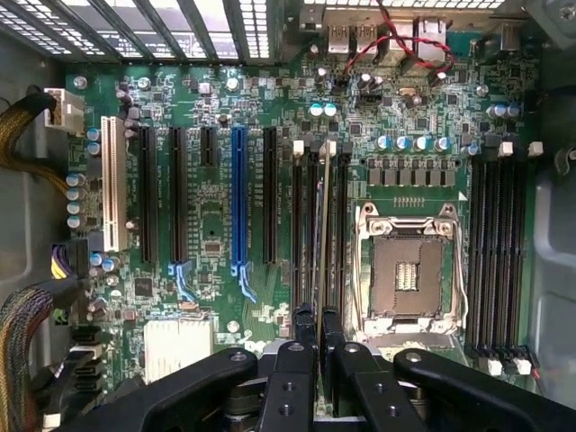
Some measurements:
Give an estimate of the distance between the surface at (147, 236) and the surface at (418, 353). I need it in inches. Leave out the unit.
7.2
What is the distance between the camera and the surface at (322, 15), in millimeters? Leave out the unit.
206
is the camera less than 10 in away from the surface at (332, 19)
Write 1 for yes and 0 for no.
1
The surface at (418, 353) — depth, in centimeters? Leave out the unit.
10.7
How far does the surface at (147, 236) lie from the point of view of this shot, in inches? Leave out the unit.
9.1
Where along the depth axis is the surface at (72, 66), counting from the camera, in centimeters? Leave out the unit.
23.0
